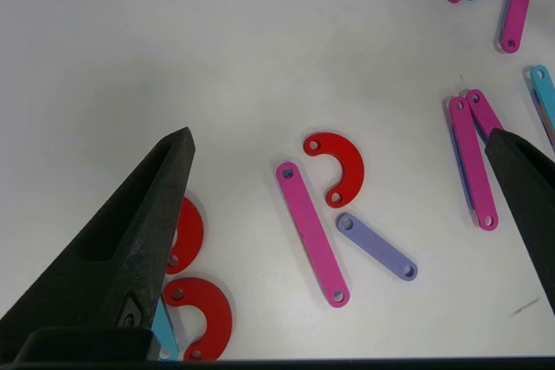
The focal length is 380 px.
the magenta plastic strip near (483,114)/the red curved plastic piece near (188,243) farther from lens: the magenta plastic strip
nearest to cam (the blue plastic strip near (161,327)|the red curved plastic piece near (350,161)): the blue plastic strip
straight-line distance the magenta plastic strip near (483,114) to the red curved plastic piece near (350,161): 14cm
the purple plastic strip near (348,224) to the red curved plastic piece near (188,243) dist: 14cm
